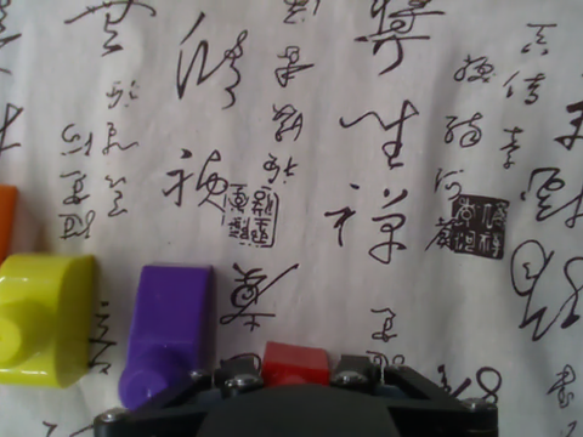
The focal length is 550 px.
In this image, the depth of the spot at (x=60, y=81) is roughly 0.281 m.
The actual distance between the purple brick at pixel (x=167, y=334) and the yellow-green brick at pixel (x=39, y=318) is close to 0.053 m.
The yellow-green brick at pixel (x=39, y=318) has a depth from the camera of 0.238 m.
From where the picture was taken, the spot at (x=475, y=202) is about 0.277 m away.
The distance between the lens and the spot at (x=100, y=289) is 0.282 m.
